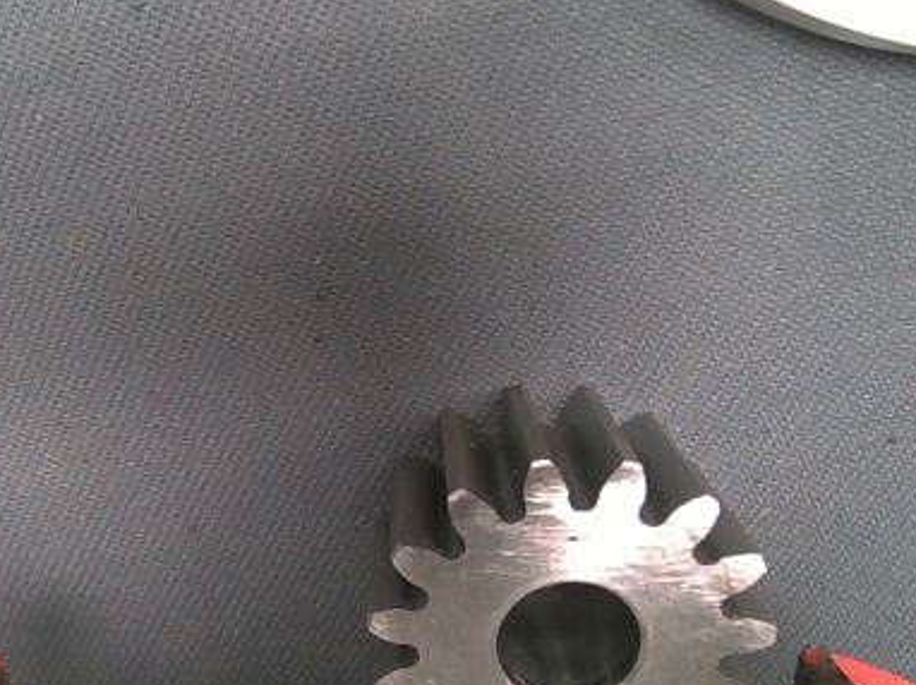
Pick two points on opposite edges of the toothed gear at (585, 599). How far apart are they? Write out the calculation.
Physical size ≈ 3.8 cm
Edge pixels: (387, 557), (772, 639)
Apparent size = √((772 − 387)² + (639 − 557)²) = 394 px
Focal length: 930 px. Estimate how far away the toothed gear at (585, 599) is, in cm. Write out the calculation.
Distance = focal length × physical size ÷ apparent size = 930 × 3.8 ÷ 394 = 9.0 cm
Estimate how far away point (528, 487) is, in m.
0.086
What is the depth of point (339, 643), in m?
0.124
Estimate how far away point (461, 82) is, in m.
0.098
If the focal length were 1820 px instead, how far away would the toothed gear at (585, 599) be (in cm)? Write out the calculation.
Distance = focal length × physical size ÷ apparent size = 1820 × 3.8 ÷ 394 = 17.6 cm
